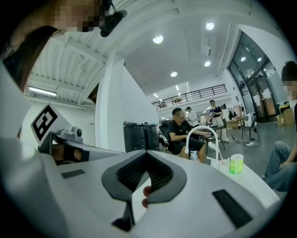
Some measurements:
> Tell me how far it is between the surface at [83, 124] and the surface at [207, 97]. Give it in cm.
843.6
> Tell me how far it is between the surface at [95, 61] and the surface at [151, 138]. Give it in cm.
255.6
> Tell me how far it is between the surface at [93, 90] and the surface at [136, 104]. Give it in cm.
183.0
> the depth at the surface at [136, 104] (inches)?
105.0
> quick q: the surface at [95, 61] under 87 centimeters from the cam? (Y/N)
N
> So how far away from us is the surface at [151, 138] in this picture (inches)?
75.9
